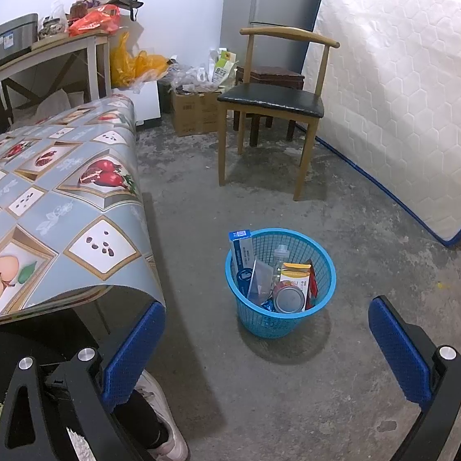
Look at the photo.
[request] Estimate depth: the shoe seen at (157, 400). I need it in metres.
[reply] Approximately 0.42 m.
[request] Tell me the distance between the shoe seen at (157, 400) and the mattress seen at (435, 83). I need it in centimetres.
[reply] ~153 cm
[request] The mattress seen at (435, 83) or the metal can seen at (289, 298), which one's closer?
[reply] Pretty sure it's the metal can.
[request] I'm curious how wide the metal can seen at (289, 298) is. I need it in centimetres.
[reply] Something like 6 cm.
